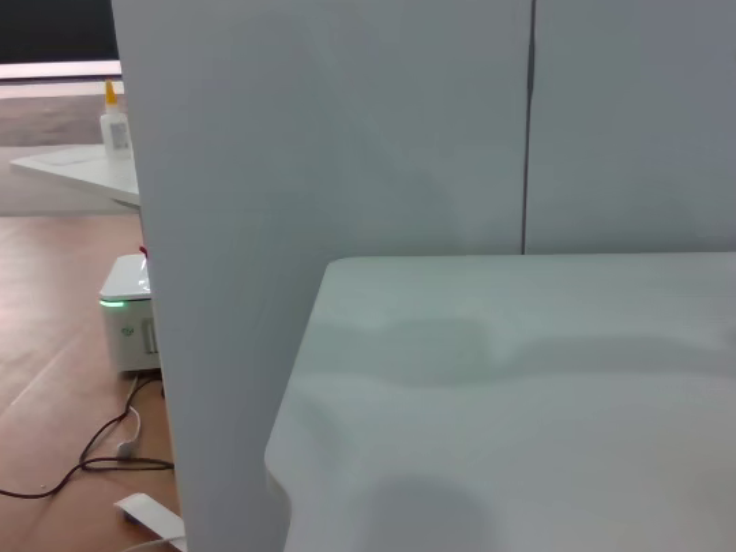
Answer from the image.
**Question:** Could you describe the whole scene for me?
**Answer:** A pale, empty tabletop stands against tall grey-white panels with a dark seam between two of them. To the left, past the edge of the panels, a white bottle with an orange tip sits on another white surface. Below it are a white box-like device with a green light and some cables on a reddish-brown floor.

**Question:** How far into the scene is the white box at pixel x=127, y=312, counting from the camera, in centimeters?
**Answer:** 226.3 centimeters

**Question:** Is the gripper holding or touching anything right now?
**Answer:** Nothing that can be seen.

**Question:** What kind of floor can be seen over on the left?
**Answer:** A smooth reddish-brown floor.

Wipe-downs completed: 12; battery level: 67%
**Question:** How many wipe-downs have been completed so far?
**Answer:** 12 wipe-downs have been completed.

